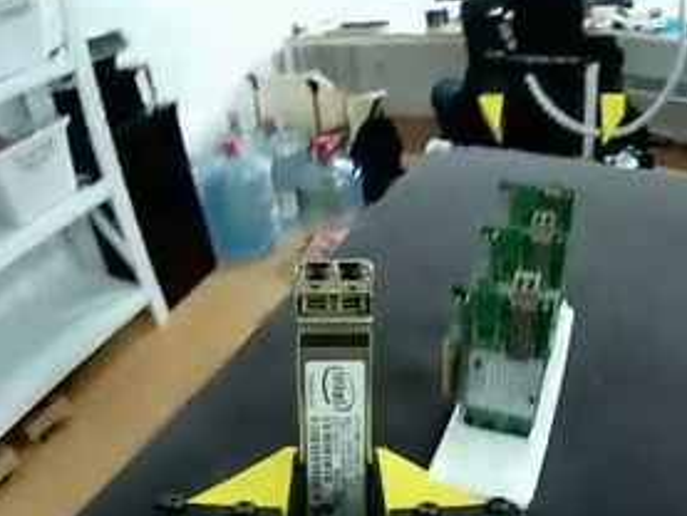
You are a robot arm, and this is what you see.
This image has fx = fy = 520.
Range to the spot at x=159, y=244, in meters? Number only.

1.819

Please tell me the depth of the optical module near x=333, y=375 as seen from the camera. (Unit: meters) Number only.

0.101

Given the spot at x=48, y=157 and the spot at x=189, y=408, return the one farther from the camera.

spot at x=48, y=157

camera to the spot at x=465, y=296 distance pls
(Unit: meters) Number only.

0.311

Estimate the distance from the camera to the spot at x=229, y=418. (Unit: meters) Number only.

0.430

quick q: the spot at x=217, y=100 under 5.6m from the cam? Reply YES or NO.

YES

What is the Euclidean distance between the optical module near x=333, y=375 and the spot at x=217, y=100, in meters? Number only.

2.633

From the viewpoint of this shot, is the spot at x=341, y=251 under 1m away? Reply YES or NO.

YES

